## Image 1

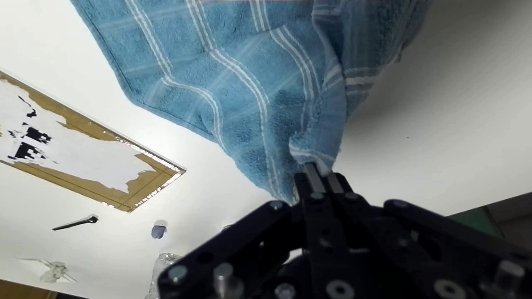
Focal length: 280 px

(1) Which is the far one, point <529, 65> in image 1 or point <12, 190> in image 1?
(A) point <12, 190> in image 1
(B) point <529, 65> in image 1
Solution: A
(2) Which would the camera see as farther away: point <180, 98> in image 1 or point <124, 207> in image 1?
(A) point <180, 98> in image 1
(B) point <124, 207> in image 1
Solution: B
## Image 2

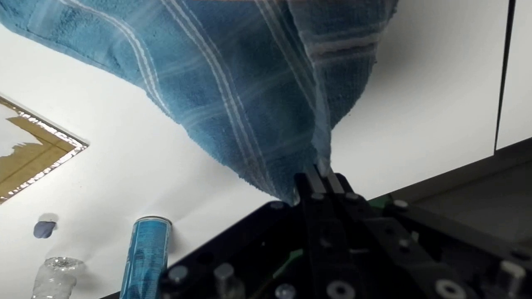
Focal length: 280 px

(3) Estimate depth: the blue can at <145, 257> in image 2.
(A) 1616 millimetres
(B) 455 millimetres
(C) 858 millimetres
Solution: B
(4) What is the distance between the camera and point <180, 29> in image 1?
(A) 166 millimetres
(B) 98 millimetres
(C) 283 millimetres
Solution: C
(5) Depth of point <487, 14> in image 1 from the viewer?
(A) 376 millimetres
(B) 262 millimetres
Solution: B
